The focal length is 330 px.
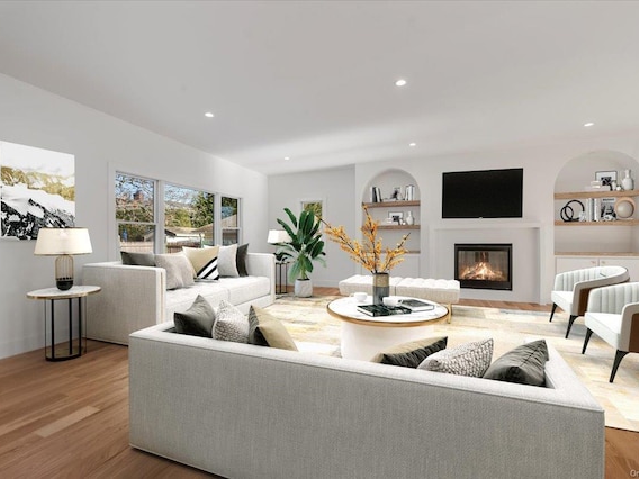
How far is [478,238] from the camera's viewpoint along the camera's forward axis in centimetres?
550

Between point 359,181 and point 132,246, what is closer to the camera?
point 132,246

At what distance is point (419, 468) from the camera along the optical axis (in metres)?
1.08

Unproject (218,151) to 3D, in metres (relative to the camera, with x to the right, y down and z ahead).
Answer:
(-1.60, -1.41, 5.30)

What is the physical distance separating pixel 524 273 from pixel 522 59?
12.3 feet

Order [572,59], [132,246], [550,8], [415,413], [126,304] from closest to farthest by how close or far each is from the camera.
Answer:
[415,413]
[550,8]
[572,59]
[126,304]
[132,246]

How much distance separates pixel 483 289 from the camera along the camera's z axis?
18.0 ft

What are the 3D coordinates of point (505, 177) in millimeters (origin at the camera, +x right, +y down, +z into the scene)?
(2971, -997, 5294)

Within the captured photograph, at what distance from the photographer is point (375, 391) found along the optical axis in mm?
1127

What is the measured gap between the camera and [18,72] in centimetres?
283

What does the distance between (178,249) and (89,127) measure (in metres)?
1.97

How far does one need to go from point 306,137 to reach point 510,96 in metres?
2.45

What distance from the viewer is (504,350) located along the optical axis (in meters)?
3.05

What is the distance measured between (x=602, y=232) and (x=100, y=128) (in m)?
7.08

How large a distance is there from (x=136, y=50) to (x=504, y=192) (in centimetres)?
519

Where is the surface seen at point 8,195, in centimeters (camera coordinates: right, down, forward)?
(-274, -39, 294)

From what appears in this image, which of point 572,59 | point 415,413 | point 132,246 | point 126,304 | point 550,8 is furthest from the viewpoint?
point 132,246

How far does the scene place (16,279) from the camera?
9.90 feet

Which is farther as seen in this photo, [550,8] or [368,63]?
[368,63]

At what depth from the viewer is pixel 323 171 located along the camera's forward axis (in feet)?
22.5

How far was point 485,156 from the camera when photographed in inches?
214

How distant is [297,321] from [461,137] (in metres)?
3.36

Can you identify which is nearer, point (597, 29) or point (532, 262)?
point (597, 29)
